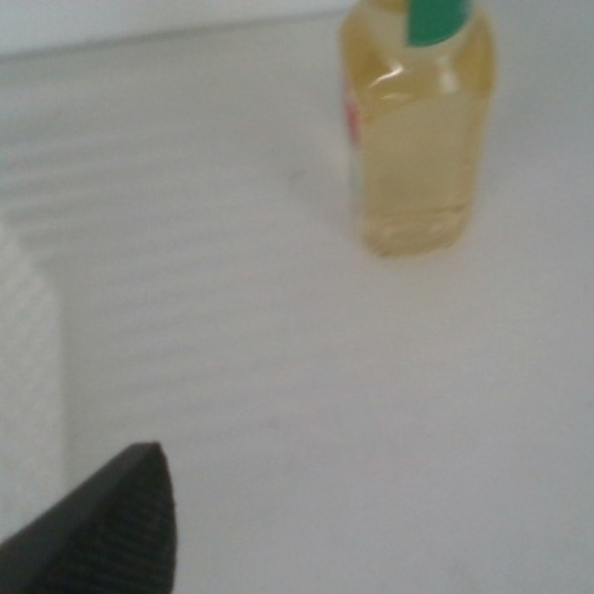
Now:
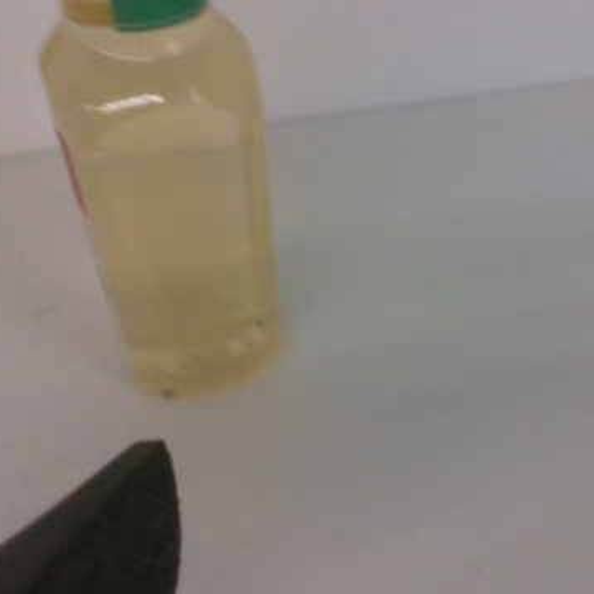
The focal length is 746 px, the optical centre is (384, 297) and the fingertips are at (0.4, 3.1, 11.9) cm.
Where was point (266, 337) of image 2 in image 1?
[458, 220]
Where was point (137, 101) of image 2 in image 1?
[411, 92]
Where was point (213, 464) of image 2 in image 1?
[414, 313]
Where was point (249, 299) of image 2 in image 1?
[452, 194]
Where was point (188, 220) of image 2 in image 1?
[424, 153]
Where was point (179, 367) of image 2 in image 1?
[395, 238]
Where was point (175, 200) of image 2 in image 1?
[419, 144]
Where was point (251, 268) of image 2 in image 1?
[459, 178]
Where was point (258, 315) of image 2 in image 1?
[455, 204]
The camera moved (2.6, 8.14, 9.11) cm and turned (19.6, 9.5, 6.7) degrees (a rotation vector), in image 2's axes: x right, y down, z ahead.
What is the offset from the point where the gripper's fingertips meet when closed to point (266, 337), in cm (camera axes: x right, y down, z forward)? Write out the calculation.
Match in image 1: (458, 220)
Lens distortion: small
Without the rotation = (458, 220) rotated by (-19.6, -9.5, -6.7) degrees = (339, 478)
Disparity in y = 478 − 337 = 141 px
Pixels from centre = 478 − 297 = 181 px
Depth = (focal length × move down − pixels from centre × move ahead) ÷ disparity = (746 × 8.14 − 181 × 9.11) ÷ 141 = (6072.44 − 1648.91) ÷ 141 = 4423.53 ÷ 141 = 31.4 cm
Right of the camera = (x − centre x) × depth ÷ focal length = (266 − 384) × 31.4 ÷ 746 = -5.0 cm
Down from the camera = (y − centre y) × depth ÷ focal length = (337 − 297) × 31.4 ÷ 746 = 1.7 cm
From the fingertips = (right, down, depth) − fingertips = (-5.0, 1.7, 31.4) − (0.4, 3.1, 11.9) = (-5.4, -1.4, 19.5) cm
Between the fingers? no
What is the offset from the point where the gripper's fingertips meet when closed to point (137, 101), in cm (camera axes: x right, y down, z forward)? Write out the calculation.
Match in image 1: (411, 92)
Lens distortion: small
Without the rotation = (411, 92) rotated by (-19.6, -9.5, -6.7) degrees = (278, 357)
Disparity in y = 357 − 101 = 256 px
Pixels from centre = 357 − 297 = 60 px
Depth = (focal length × move down − pixels from centre × move ahead) ÷ disparity = (746 × 8.14 − 60 × 9.11) ÷ 256 = (6072.44 − 546.6) ÷ 256 = 5525.84 ÷ 256 = 21.6 cm
Right of the camera = (x − centre x) × depth ÷ focal length = (137 − 384) × 21.6 ÷ 746 = -7.2 cm
Down from the camera = (y − centre y) × depth ÷ focal length = (101 − 297) × 21.6 ÷ 746 = -5.7 cm
From the fingertips = (right, down, depth) − fingertips = (-7.2, -5.7, 21.6) − (0.4, 3.1, 11.9) = (-7.6, -8.8, 9.7) cm
Between the fingers? no
